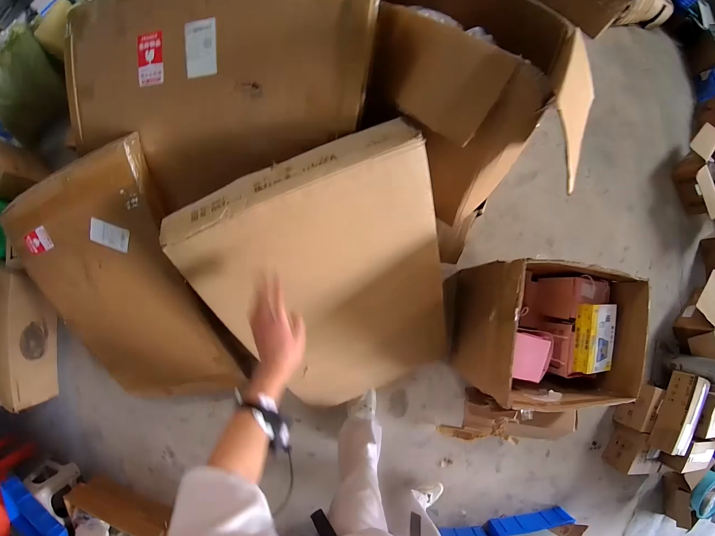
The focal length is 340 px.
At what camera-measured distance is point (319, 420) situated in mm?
1184

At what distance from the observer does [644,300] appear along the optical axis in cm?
72.4

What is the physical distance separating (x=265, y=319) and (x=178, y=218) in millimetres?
274

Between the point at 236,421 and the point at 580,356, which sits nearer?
the point at 236,421

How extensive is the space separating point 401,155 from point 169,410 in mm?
1221

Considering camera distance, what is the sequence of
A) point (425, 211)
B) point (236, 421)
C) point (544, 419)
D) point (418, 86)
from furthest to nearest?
point (544, 419), point (425, 211), point (418, 86), point (236, 421)

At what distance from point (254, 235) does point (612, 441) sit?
5.570 feet

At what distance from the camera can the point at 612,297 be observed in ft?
2.77

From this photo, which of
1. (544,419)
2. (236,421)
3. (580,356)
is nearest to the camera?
(236,421)

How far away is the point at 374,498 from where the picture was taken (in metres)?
0.63

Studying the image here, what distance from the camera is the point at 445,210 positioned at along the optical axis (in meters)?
0.77

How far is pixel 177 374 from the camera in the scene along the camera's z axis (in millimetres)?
1048

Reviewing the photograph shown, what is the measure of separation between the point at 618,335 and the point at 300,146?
3.367ft

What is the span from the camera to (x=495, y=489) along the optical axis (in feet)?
3.69

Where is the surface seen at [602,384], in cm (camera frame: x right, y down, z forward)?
(78.3, 37.2, 82.7)

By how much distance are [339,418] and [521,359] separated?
682 mm

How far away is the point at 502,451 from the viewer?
113.5 centimetres

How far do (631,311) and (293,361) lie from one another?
952 millimetres

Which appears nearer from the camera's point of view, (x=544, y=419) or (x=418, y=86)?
(x=418, y=86)

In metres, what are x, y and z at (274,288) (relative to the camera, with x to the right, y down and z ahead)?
(-0.148, 0.036, 0.590)

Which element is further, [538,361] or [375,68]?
[538,361]

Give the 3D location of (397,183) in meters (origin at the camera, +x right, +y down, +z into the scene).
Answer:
(0.077, -0.166, 0.644)

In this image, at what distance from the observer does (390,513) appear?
1126mm
